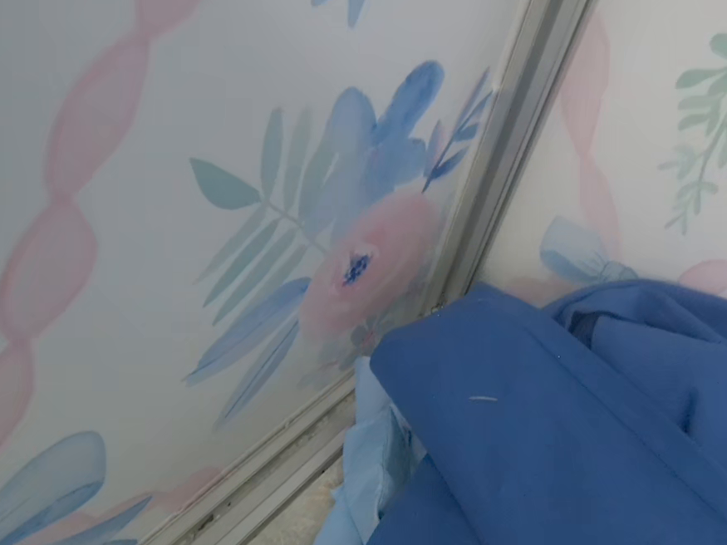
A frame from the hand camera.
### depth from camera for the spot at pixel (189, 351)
It's roughly 306 millimetres from the lens.

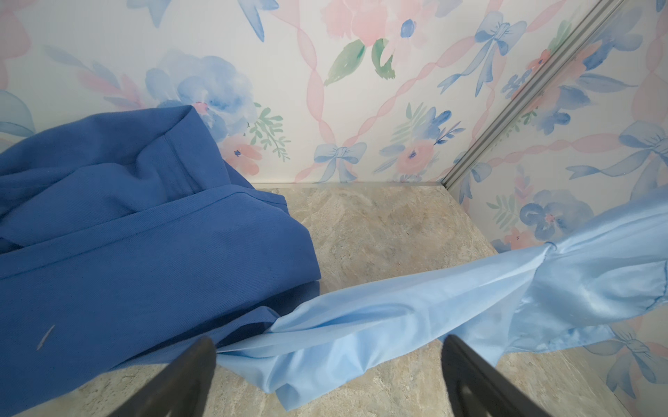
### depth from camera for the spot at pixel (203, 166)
It's roughly 342 millimetres from the lens.

